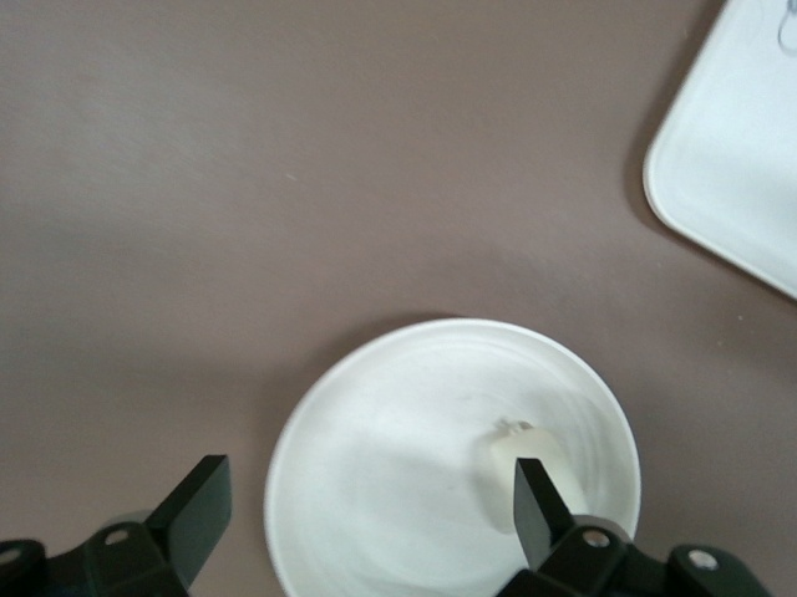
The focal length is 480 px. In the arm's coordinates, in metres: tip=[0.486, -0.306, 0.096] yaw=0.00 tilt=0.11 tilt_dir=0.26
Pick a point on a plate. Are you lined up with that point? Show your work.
Plate: pixel (386, 500)
Spot straight below the gripper: (364, 409)
Offset right in the image ~ 0.011 m
Offset up in the image ~ -0.054 m
Image right, in the arm's axes = (cos(yaw), sin(yaw)) = (cos(0.00), sin(0.00)) = (1.000, 0.000)
Image up, in the arm's axes = (-sin(yaw), cos(yaw)) = (0.000, 1.000)
Move = offset right * image right + offset up * image up = 0.011 * (1.000, 0.000) + (-0.054) * (0.000, 1.000) = (0.011, -0.054) m
New position = tip + move = (0.486, -0.306) + (0.011, -0.054) = (0.497, -0.360) m
Length of the move = sqrt(0.011**2 + (-0.054)**2) = 0.055 m
Lined up (within 0.02 m)? 0.055 >= 0.02, so no
